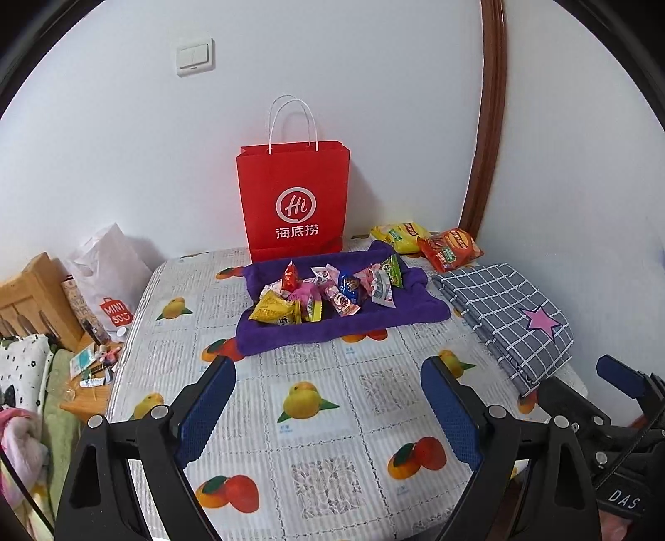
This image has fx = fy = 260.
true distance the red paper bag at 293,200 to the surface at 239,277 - 21.6 cm
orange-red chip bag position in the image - 451,249
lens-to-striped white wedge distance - not in this picture
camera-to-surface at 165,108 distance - 38.2 cm
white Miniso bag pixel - 110,283
